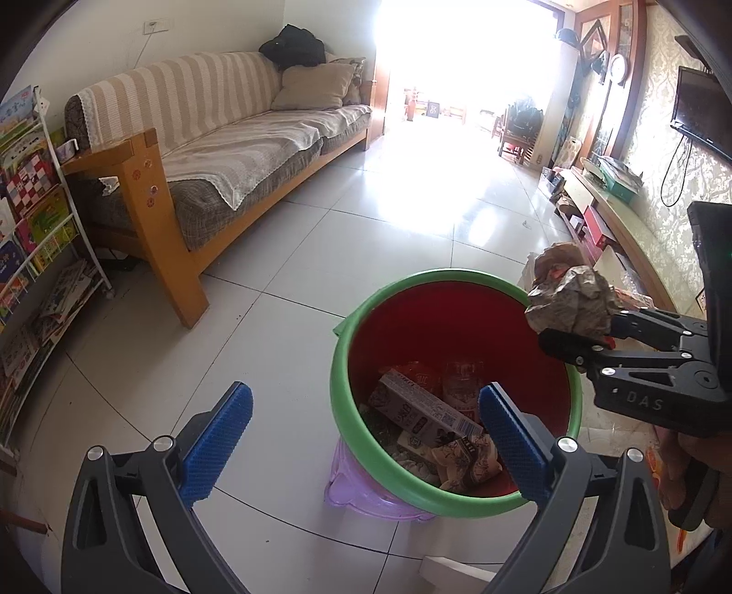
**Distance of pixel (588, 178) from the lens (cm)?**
I'd estimate 121.4 centimetres.

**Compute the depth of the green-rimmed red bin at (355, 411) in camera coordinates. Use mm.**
About 179 millimetres.

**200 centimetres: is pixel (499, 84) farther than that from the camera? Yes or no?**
Yes.

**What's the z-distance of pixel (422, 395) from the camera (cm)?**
32.7 centimetres, roughly.

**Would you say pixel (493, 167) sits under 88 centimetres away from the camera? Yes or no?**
No.

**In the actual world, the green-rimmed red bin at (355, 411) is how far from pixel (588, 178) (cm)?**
Approximately 195.4 centimetres.

